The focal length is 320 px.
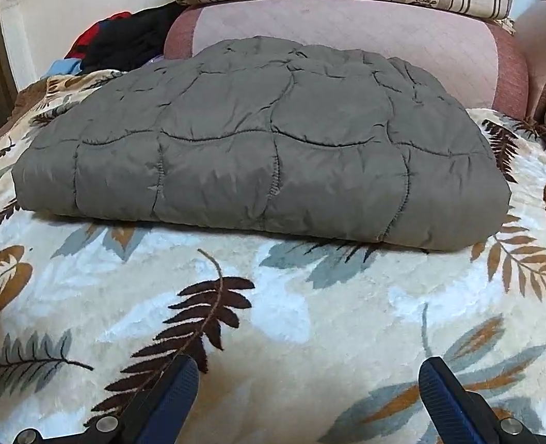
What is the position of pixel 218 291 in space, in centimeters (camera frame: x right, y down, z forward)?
(-4.3, 5.3, 23.9)

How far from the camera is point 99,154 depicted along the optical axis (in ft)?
0.858

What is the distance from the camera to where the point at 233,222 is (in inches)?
10.54

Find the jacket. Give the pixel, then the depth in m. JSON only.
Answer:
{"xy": [262, 147], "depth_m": 0.240}

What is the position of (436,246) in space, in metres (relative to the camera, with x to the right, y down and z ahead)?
(0.140, 0.018, 0.246)

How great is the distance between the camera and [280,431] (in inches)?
6.08

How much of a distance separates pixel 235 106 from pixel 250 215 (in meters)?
0.095

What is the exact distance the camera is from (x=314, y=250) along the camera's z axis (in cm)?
26.9

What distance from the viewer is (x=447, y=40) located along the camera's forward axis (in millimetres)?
488

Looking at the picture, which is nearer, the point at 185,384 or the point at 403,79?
the point at 185,384

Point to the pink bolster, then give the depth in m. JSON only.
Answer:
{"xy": [365, 40], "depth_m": 0.521}

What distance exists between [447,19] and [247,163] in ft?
1.954

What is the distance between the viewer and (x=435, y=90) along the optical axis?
0.302 meters

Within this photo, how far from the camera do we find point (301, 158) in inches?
9.21

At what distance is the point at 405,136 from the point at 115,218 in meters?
0.277

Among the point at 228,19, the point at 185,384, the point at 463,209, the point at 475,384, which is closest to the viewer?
the point at 185,384

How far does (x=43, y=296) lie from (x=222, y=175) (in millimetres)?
209

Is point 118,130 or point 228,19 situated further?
point 228,19

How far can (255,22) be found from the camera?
555 mm
